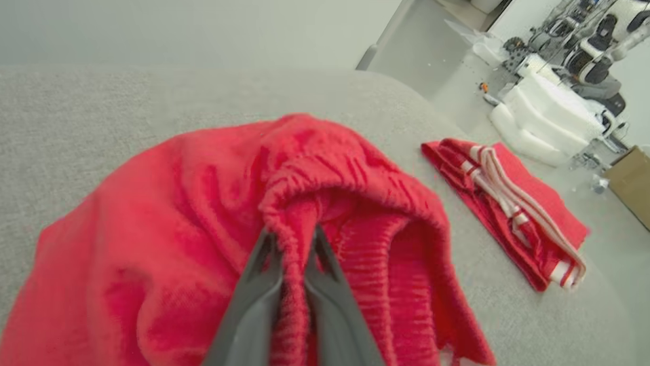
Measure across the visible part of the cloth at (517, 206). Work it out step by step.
True size ≈ 15.2 cm
Opposite edges: (464, 141), (579, 281)
Size in pixels = √((579 − 464)² + (281 − 141)²) = 181 px
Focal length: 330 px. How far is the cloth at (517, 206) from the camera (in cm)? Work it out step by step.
Distance = focal length × true size ÷ size in pixels = 330 × 15.2 ÷ 181 = 27.7 cm
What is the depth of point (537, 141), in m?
1.578
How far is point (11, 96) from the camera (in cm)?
18.9
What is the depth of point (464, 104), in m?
1.876
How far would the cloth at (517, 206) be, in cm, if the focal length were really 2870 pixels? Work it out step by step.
Distance = focal length × true size ÷ size in pixels = 2870 × 15.2 ÷ 181 = 241.0 cm
